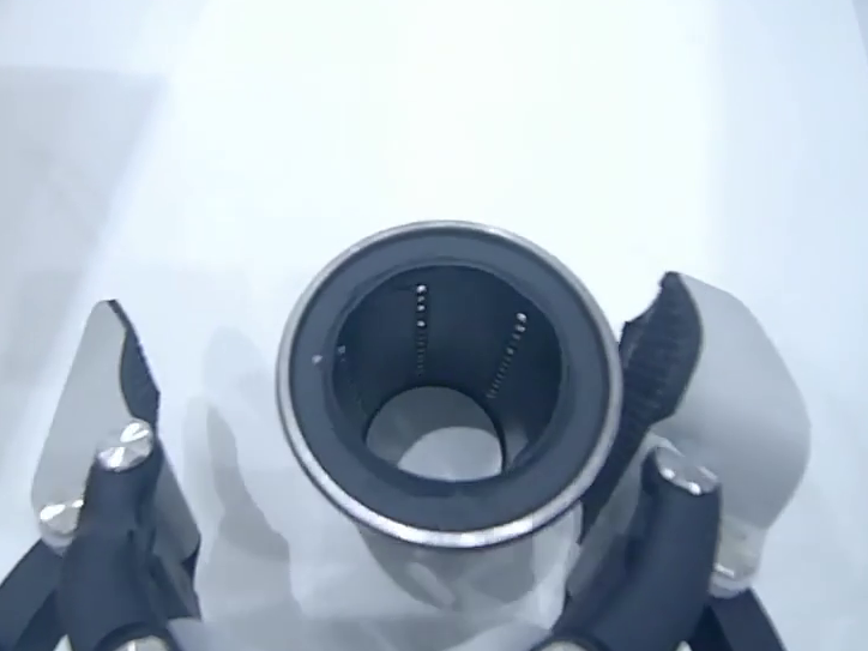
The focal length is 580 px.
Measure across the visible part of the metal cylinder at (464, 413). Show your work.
True size ≈ 5.1 cm
Edge pixels: (297, 302), (582, 492)
Size in the image = sqrt((582 - 297)^2 + (492 - 302)^2) = 343 px
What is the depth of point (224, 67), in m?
0.21
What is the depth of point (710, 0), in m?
0.21
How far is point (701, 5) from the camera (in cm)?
20.5
